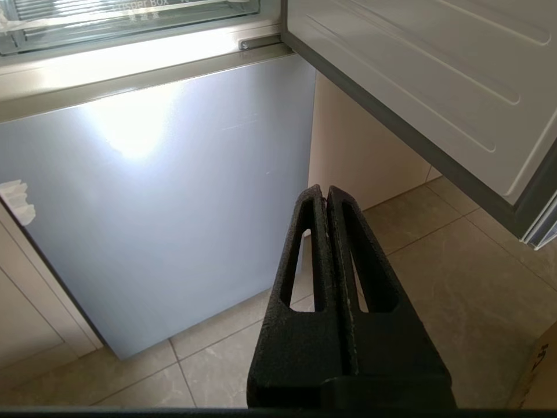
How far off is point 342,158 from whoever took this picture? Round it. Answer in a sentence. Along the camera's viewing axis, point 342,158 is 45 inches out.
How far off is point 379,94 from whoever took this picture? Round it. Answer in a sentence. Along the camera's viewing axis, point 379,94 is 21 inches out.
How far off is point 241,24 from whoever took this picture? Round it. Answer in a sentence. Along the camera's viewing axis, point 241,24 is 29 inches out.
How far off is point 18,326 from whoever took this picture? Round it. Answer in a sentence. Along the camera's viewing axis, point 18,326 is 37 inches out.
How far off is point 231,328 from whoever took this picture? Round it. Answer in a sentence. Along the camera's viewing axis, point 231,328 is 47 inches out.
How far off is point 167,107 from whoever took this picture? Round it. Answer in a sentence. Along the camera's viewing axis, point 167,107 is 27 inches out.
